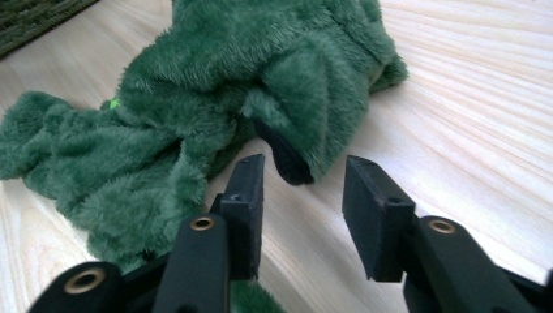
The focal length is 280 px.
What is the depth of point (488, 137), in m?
0.145
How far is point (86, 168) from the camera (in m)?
0.148
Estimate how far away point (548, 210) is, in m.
0.123
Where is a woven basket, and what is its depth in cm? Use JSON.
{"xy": [29, 16], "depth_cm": 26.7}
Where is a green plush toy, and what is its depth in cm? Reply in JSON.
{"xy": [264, 68], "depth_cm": 13.4}
